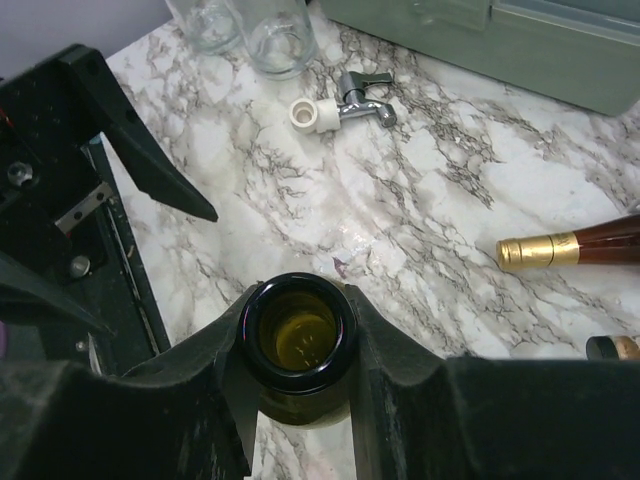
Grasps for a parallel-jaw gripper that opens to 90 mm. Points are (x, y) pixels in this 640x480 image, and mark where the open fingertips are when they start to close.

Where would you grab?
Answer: [[329, 94], [346, 134]]

